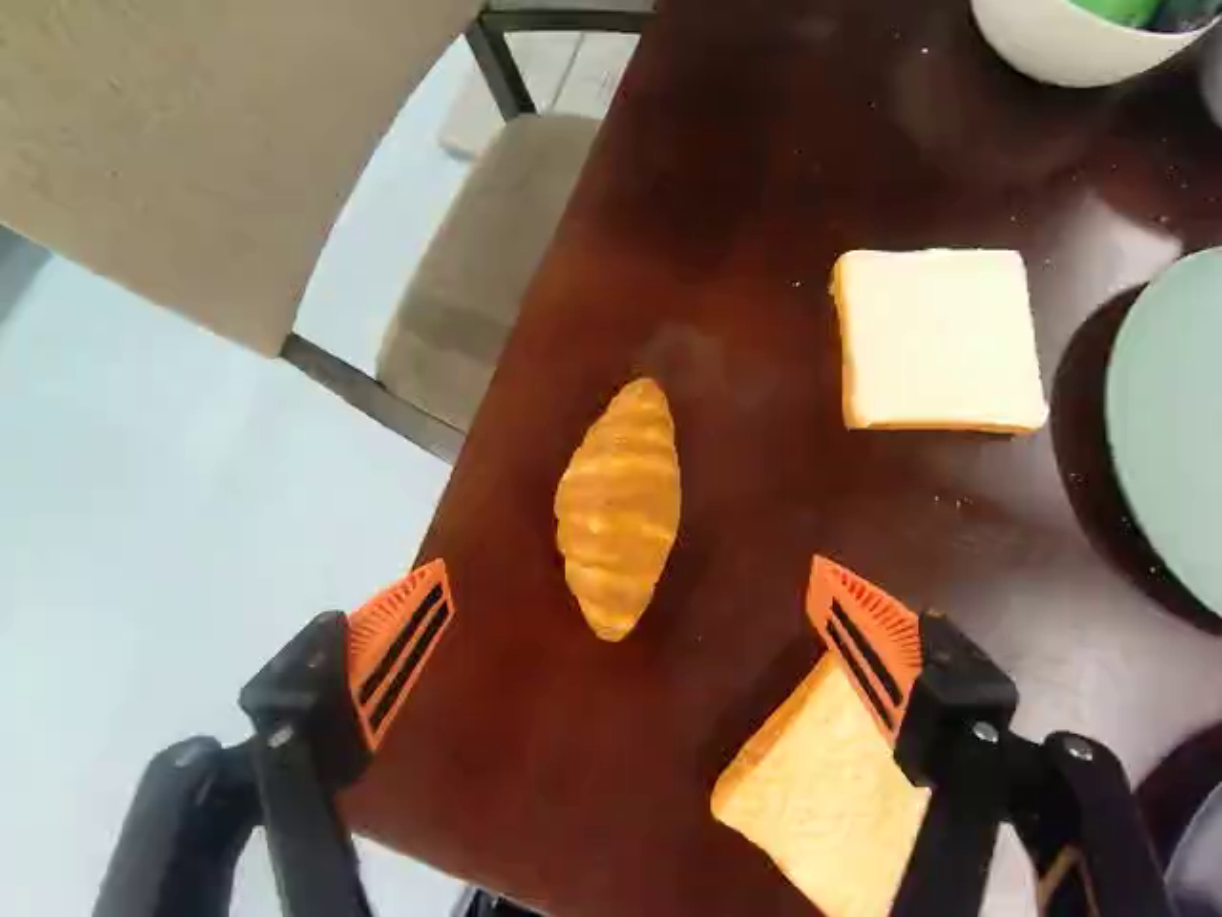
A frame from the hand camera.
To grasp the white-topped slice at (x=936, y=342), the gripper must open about 116 millimeters.
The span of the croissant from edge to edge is 67 millimeters.
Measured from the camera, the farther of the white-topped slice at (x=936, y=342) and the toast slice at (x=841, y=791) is the white-topped slice.
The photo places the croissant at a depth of 228 millimeters.
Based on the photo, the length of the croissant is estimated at 135 millimeters.
